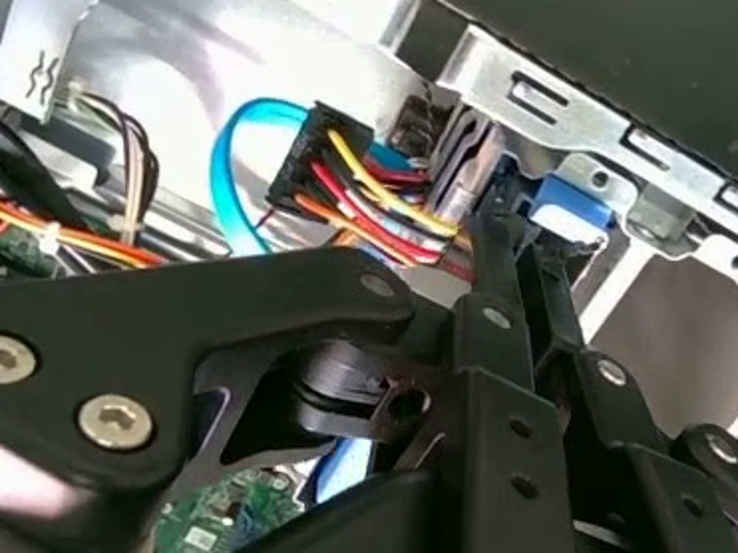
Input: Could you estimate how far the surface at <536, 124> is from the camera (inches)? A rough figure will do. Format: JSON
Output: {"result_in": 6}
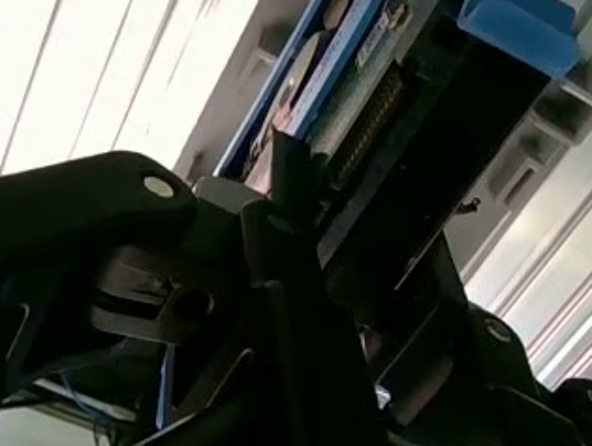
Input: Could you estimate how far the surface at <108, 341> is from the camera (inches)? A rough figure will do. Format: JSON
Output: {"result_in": 4}
